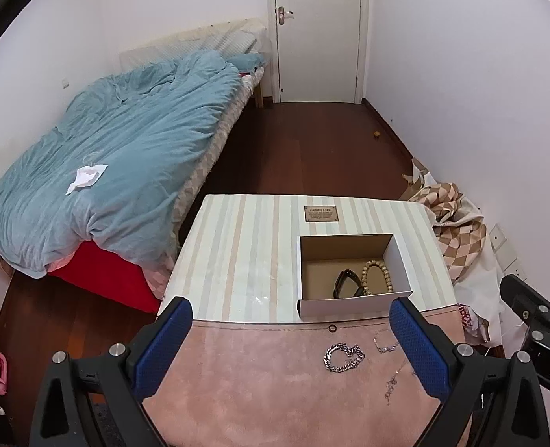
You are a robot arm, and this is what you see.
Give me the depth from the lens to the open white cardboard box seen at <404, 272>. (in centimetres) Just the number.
34.8

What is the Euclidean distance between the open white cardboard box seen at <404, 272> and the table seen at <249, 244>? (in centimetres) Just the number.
30.5

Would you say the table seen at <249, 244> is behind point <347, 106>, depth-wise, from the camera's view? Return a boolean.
false

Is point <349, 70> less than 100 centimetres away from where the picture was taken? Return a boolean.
false

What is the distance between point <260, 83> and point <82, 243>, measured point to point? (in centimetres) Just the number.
225.5

